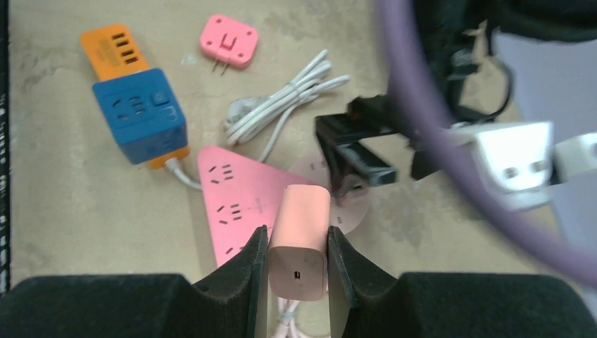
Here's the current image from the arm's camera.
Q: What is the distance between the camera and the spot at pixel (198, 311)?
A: The camera is 3.1 centimetres from the spot at pixel (198, 311).
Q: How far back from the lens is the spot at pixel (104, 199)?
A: The camera is 31.4 centimetres from the spot at pixel (104, 199).
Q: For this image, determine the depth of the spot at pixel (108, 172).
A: The depth is 32.1 centimetres.
